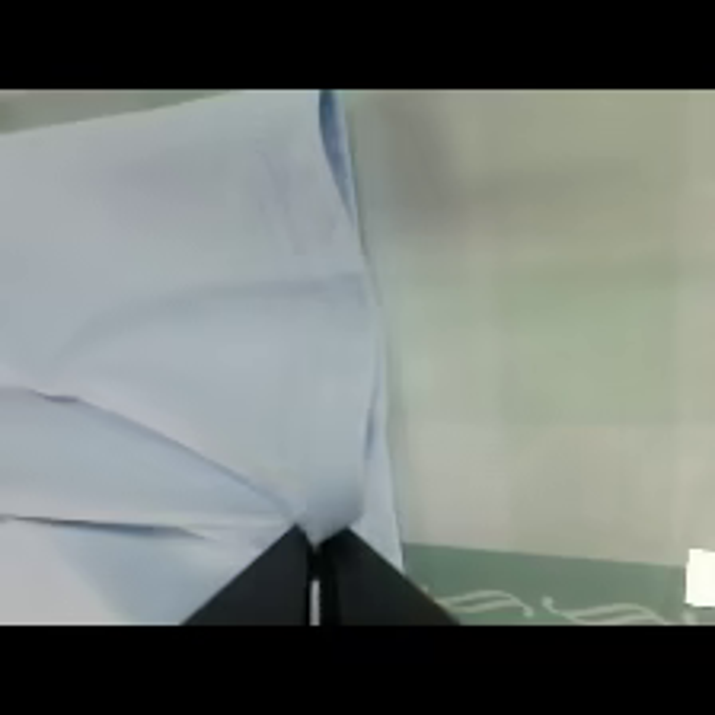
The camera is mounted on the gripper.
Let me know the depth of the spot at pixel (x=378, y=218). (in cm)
17.5 centimeters
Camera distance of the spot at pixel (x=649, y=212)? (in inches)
6.1 inches
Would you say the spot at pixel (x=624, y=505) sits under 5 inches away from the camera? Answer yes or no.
No
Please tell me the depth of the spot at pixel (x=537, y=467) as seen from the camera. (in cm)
19.1 centimeters
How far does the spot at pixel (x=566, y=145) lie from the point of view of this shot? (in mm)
154 millimeters
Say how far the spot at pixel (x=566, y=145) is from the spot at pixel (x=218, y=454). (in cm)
12.9 centimeters
